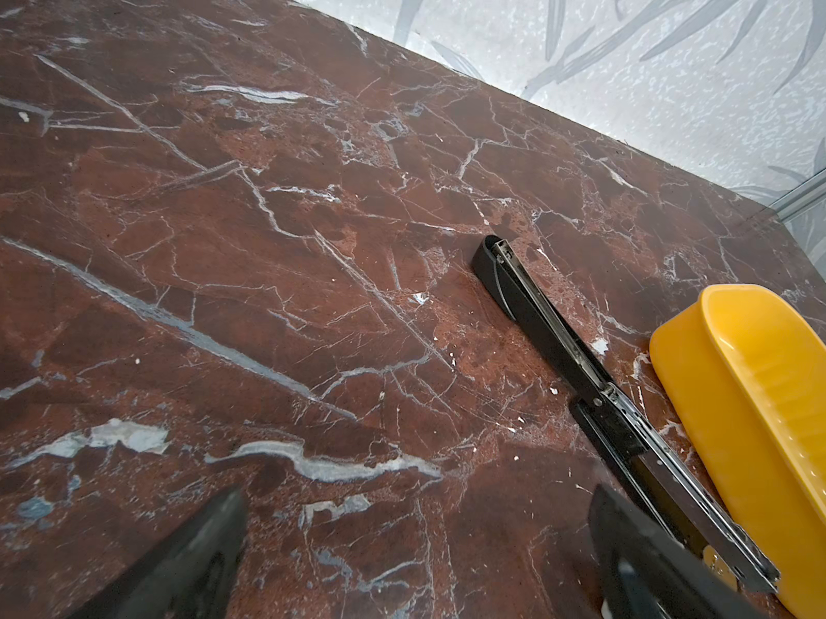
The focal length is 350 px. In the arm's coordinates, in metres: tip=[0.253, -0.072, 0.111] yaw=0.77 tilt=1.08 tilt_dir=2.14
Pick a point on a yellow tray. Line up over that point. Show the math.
Yellow tray: pixel (749, 409)
Where the gripper would land: (339, 529)
Offset right in the picture ≈ 0.275 m
Offset up in the picture ≈ 0.068 m
Picture right, in the arm's axes = (cos(yaw), sin(yaw)) = (cos(0.77), sin(0.77)) = (0.718, 0.696)
Picture up, in the arm's axes = (-sin(yaw), cos(yaw)) = (-0.696, 0.718)
Move = offset right × picture right + offset up × picture up = 0.275 × (0.718, 0.696) + 0.068 × (-0.696, 0.718) = (0.150, 0.240) m
Goal = tip + move = (0.253, -0.072) + (0.150, 0.240) = (0.403, 0.168) m
Length of the move = √(0.150² + 0.240²) = 0.283 m
Already lined up (within 0.02 m)? 0.283 ≥ 0.02, so no
